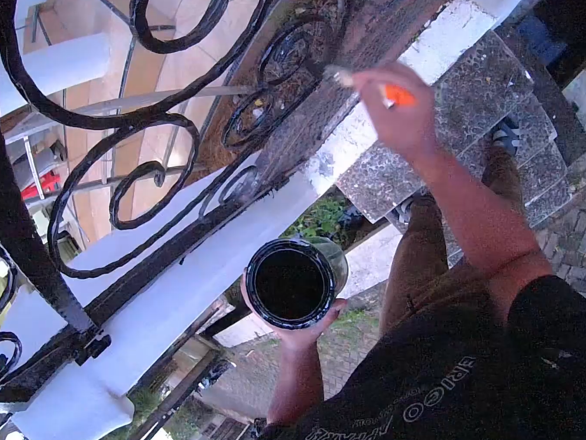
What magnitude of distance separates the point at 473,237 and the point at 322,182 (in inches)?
31.16

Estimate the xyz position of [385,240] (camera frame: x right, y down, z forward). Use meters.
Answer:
(0.670, 0.147, 1.854)

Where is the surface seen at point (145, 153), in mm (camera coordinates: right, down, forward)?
(-933, -427, 1473)

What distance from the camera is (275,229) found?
0.927 meters

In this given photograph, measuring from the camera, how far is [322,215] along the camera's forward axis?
2.264 m

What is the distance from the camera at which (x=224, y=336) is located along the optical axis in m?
4.227

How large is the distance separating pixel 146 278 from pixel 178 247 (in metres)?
0.100

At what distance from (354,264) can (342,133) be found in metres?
1.357

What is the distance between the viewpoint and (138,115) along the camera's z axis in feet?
0.589

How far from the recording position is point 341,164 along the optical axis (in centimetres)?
97.5

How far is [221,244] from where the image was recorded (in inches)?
29.25

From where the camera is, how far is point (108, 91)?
1.012 m

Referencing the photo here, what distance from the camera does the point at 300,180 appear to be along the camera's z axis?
103.1 cm

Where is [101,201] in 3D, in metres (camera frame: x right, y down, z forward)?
(-1.729, -0.188, 1.962)

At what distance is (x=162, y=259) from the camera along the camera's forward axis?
1.630 ft
